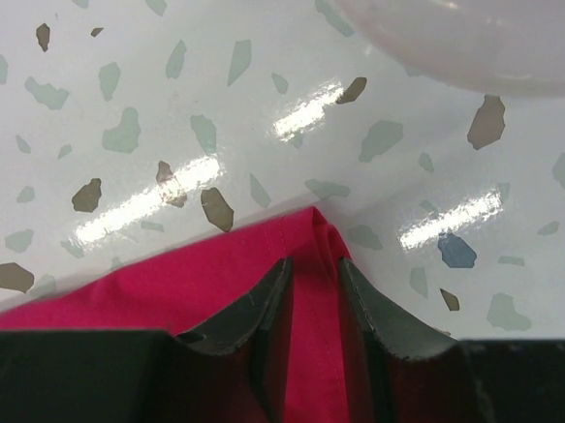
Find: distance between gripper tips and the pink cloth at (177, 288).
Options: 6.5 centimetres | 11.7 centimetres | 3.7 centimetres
6.5 centimetres
